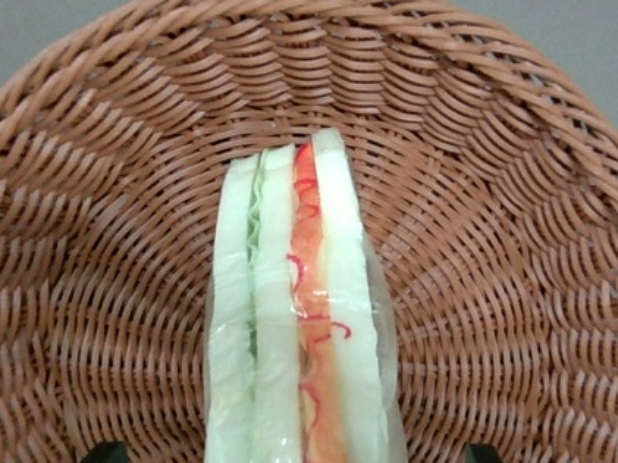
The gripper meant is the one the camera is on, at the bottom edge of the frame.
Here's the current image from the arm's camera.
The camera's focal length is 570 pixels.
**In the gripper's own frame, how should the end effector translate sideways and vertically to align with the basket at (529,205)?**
8.8 cm right; 6.7 cm up

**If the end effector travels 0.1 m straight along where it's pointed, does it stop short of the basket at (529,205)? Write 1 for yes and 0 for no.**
0

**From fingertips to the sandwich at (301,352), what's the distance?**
3.2 cm

